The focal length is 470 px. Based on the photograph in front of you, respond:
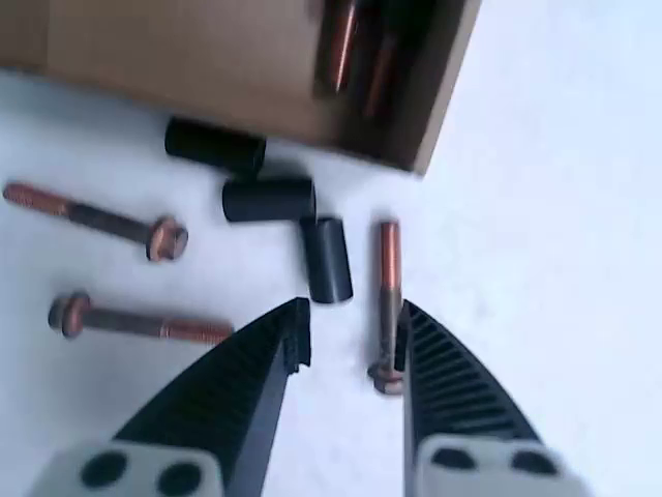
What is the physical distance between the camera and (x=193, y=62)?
0.561 feet

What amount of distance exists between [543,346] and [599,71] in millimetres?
110

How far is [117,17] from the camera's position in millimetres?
168

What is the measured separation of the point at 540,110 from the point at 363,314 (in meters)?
0.10

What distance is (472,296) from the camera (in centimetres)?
19.4

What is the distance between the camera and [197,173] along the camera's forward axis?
18.4cm

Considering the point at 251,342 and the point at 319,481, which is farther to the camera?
the point at 319,481

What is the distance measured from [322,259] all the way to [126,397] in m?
0.11

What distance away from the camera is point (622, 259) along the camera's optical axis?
0.19m

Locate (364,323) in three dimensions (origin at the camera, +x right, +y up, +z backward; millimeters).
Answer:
(10, -32, -199)

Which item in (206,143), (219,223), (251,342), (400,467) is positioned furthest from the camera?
(400,467)

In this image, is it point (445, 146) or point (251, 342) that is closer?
point (251, 342)

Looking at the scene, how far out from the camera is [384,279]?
0.605ft

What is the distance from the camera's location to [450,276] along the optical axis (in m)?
0.19

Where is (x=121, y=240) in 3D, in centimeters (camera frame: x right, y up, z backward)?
(-9.0, 0.3, -19.2)

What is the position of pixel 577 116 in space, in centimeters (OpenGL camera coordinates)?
(8.9, 4.9, -17.5)

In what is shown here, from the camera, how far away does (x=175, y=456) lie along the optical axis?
77 millimetres

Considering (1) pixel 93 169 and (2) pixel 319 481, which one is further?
(2) pixel 319 481

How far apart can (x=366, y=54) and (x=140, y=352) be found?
0.508 feet

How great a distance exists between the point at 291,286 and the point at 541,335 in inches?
4.24

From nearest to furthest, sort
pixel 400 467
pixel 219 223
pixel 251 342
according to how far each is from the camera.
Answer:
1. pixel 251 342
2. pixel 219 223
3. pixel 400 467

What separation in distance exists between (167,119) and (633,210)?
18.4 cm

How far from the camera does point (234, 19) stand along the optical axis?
16.7 cm
